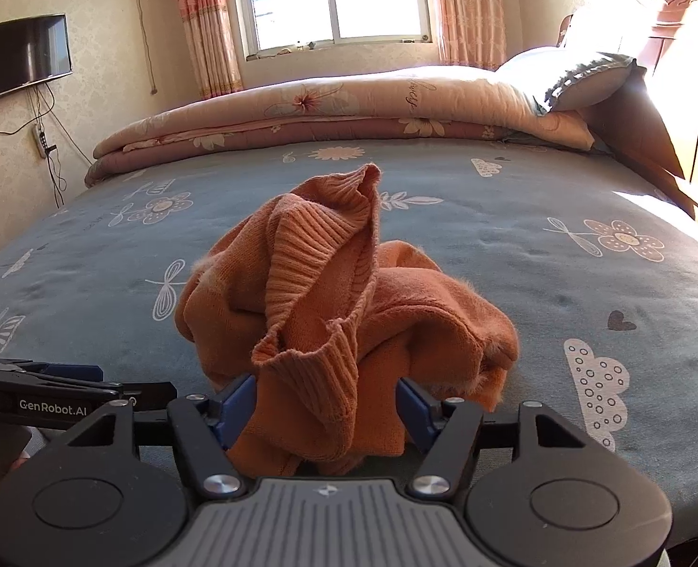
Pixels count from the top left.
How far is it from the surface at (60, 416) over to the surface at (256, 443), in millimetres? Just the number. Answer: 140
Depth difference? the surface at (555, 94) vs. the surface at (233, 535). (in millimetres) Just the number. Answer: 758
Roughly how far is the surface at (592, 138) from the surface at (233, 535) in the actual scene, in millimetres? Just the number. Answer: 1211
Which of the surface at (60, 416) and the surface at (448, 361) is at the greater distance from the camera? Answer: surface at (448, 361)
How far away does the surface at (256, 443) sit from the point where this was shot, in millimetres? Just the number. Answer: 227
